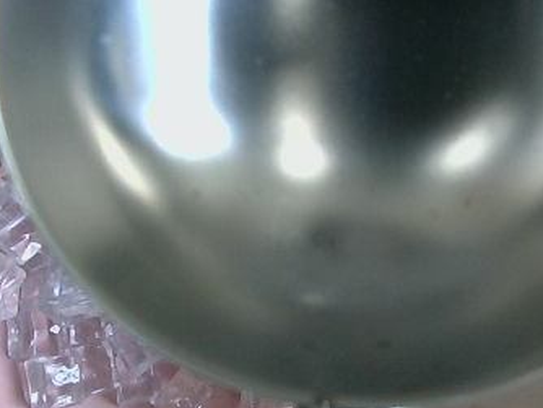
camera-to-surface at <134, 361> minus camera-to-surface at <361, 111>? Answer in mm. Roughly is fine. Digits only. 221
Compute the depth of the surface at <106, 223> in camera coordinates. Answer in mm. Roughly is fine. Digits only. 138
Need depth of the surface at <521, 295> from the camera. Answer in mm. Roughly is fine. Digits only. 133
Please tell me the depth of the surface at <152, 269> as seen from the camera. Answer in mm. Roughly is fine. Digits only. 141
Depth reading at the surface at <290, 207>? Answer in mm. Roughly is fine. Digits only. 150
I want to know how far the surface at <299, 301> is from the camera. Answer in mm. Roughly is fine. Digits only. 136
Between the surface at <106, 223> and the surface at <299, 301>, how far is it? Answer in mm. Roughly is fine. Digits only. 38
